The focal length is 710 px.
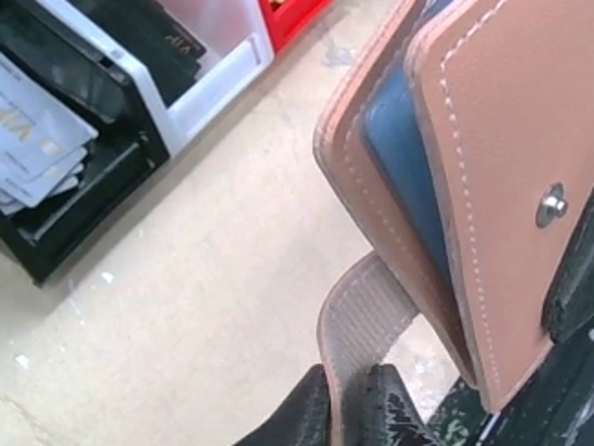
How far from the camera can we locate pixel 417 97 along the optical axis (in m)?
0.089

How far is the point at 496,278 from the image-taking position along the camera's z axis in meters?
0.124

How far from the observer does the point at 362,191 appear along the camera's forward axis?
10.5 centimetres

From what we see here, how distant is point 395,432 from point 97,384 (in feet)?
1.243

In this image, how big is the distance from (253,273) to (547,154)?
0.399 metres

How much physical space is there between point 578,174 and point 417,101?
0.063 metres

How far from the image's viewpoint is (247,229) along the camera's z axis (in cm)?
52.3

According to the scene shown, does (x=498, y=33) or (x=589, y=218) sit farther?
(x=589, y=218)

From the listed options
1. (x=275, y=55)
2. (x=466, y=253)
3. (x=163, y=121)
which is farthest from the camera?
(x=275, y=55)

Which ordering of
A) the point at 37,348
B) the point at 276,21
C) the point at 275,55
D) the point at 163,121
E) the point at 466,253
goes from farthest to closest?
the point at 275,55 → the point at 276,21 → the point at 163,121 → the point at 37,348 → the point at 466,253

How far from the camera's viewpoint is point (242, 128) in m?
0.555

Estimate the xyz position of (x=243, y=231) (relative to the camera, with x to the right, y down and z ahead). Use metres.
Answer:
(-0.037, 0.006, 0.521)

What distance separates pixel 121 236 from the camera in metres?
0.491

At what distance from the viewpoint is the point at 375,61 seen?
0.098 meters

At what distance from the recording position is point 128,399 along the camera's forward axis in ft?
1.480

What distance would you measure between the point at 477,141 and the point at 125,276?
408 millimetres

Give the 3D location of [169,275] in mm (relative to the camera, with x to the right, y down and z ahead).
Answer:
(-84, 35, 491)

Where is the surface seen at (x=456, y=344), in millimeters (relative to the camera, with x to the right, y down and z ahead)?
(32, 25, 140)

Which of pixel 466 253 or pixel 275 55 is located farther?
pixel 275 55

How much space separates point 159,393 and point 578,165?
37.3cm

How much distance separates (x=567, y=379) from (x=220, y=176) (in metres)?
0.322

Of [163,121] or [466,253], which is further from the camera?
[163,121]

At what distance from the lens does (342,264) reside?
0.537m
